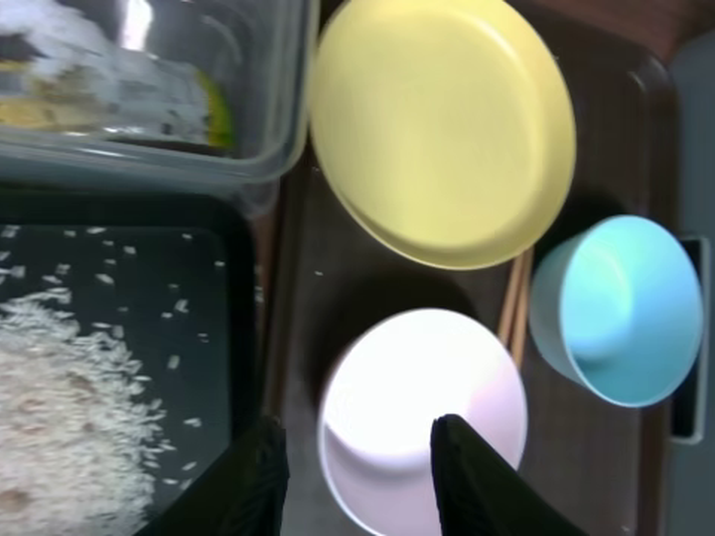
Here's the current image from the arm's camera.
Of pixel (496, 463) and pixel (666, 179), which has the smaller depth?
Pixel (496, 463).
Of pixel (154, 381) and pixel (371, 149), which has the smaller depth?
Pixel (154, 381).
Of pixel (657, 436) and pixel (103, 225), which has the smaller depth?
Pixel (103, 225).
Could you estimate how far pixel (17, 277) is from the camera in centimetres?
22.9 centimetres.
